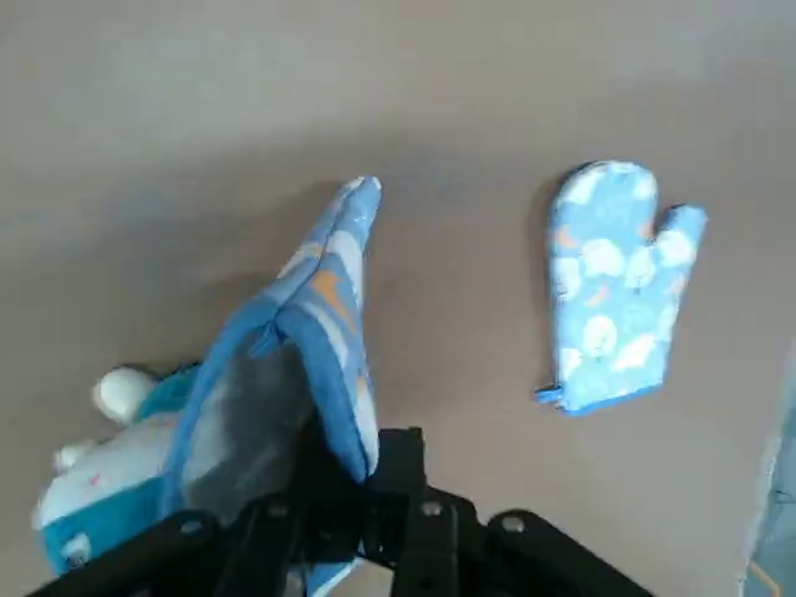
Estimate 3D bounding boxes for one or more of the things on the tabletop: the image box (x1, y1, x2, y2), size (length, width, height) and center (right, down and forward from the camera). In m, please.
- blue oven mitt: [537, 162, 706, 414]; [0.254, 0.169, 0.023]; [0.221, -0.007, 0.482] m

